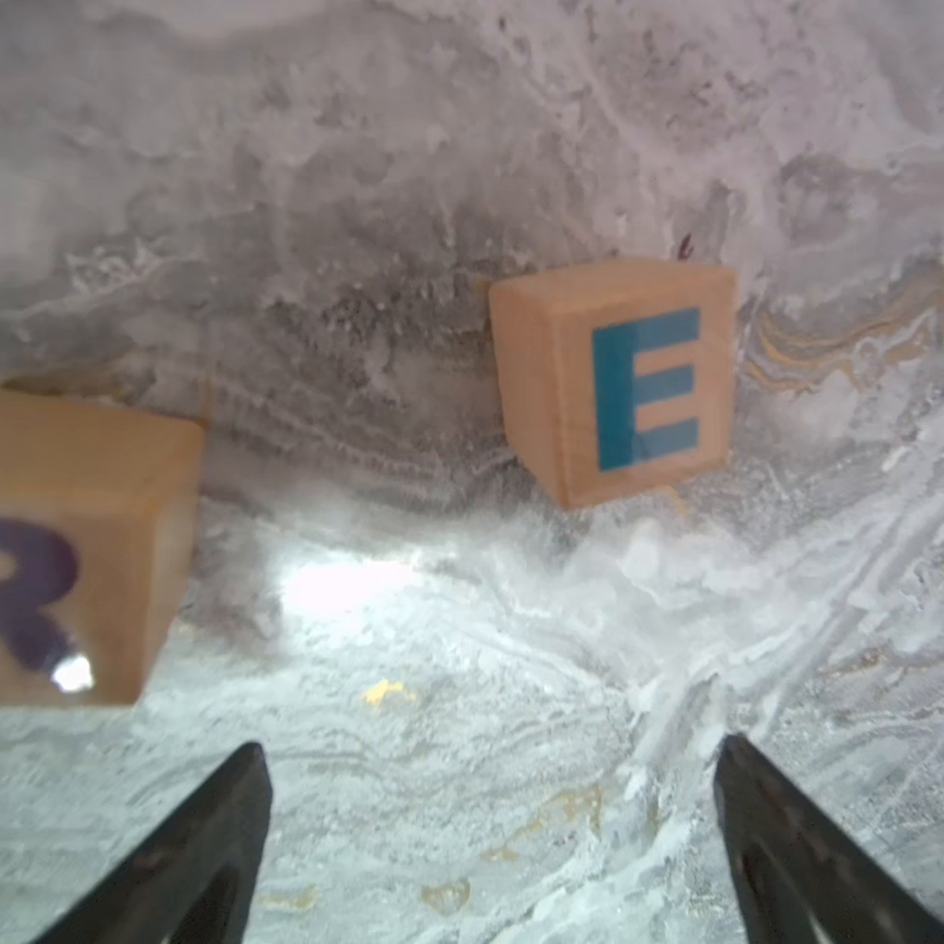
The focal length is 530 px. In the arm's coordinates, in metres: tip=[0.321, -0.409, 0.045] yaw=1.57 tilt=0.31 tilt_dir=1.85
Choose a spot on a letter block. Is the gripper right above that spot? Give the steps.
Letter block: pixel (16, 516)
Going straight down, the gripper lands at: (459, 654)
Offset right in the image ≈ -0.057 m
Offset up in the image ≈ 0.055 m
Image right, in the arm's axes = (cos(yaw), sin(yaw)) = (cos(1.57), sin(1.57)) = (0.001, 1.000)
Image up, in the arm's axes = (-sin(yaw), cos(yaw)) = (-1.000, 0.001)
Move = offset right × image right + offset up × image up = -0.057 × (0.001, 1.000) + 0.055 × (-1.000, 0.001) = (-0.055, -0.057) m
Goal = tip + move = (0.321, -0.409) + (-0.055, -0.057) = (0.266, -0.466) m
Distance to move = √((-0.055)² + (-0.057)²) = 0.079 m
Lined up (within 0.02 m)? 0.079 ≥ 0.02, so no
